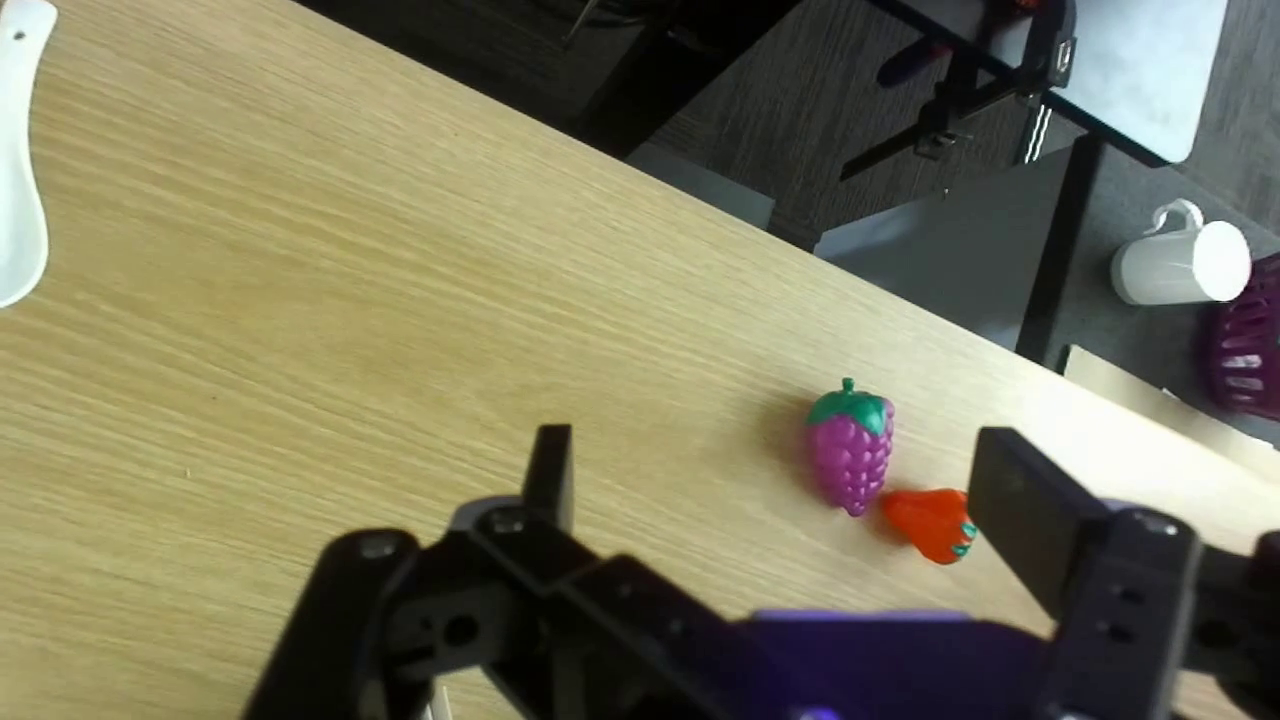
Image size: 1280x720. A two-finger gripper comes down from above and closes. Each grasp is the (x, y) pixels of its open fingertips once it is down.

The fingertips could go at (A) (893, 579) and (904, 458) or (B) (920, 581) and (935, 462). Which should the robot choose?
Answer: B

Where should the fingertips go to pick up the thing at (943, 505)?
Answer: [[867, 529], [961, 522]]

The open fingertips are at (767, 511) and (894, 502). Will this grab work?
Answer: No

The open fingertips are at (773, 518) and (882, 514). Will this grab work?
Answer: No

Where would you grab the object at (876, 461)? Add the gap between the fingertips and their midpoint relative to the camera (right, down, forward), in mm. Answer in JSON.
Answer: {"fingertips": [[771, 463], [900, 451]], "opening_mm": 87, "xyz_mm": [115, 54, 424]}

